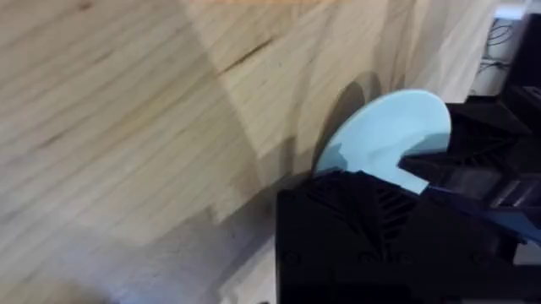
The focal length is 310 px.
Tell me how far into the scene the plate at (389, 138) sits, measured from the camera. In millimetres, please.
200 millimeters

Let me know whether point (225, 74) is farther from the camera than 200 millimeters.
No

Estimate the distance between the camera and point (171, 105). In millimetres, please.
95 millimeters

